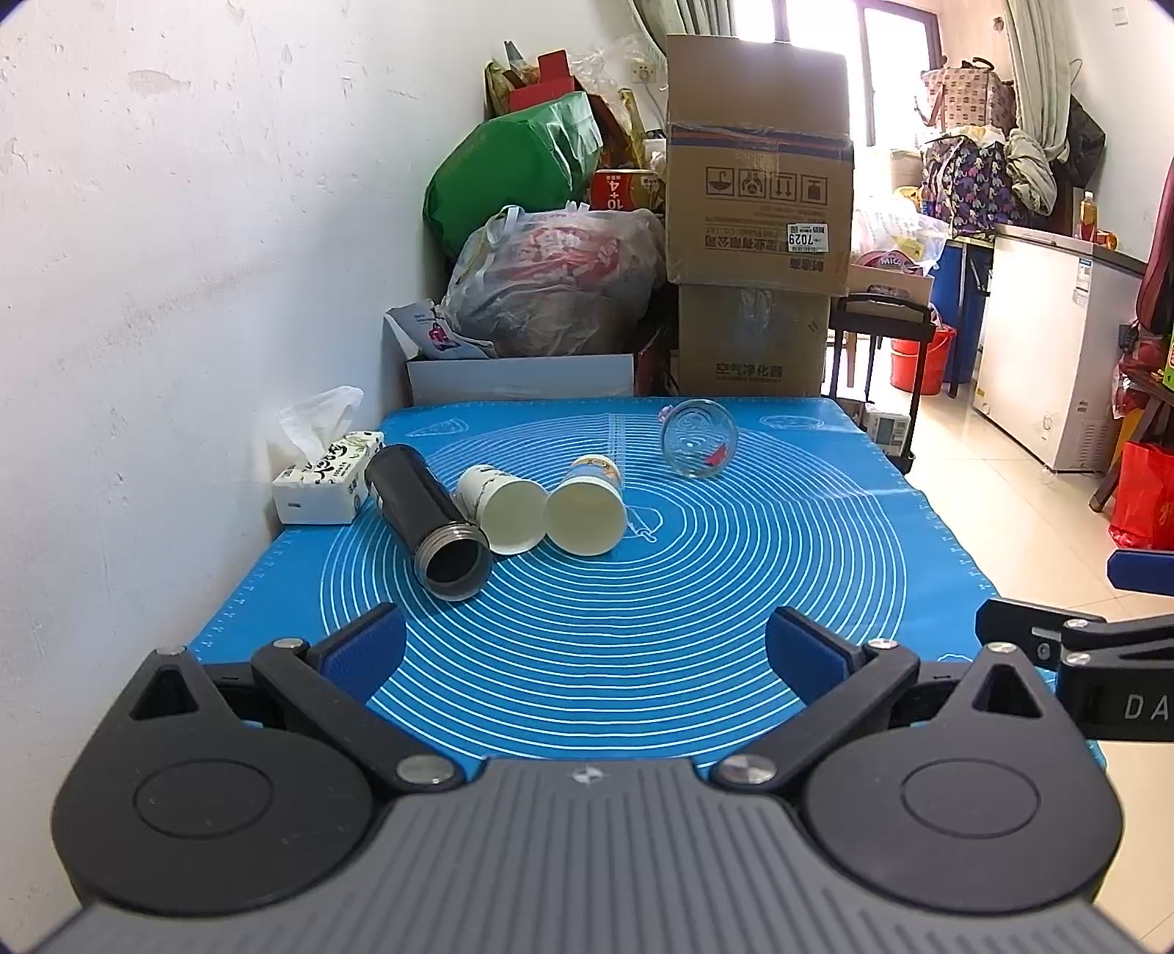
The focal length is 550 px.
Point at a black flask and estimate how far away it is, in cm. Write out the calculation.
Pixel: (425, 514)
Edges: (399, 537), (456, 506)
Size in pixels = √((456 - 399)² + (537 - 506)²) = 65 px
True size ≈ 5.3 cm
Distance = focal length × true size / size in pixels = 550 × 5.3 / 65 = 44.8 cm
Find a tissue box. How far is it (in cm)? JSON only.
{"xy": [326, 478], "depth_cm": 51.7}
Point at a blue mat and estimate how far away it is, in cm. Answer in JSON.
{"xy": [660, 609], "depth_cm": 40.9}
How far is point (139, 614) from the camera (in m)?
0.32
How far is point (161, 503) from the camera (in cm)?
36.0
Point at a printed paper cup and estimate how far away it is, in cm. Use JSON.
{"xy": [587, 505], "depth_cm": 45.9}
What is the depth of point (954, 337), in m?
2.07
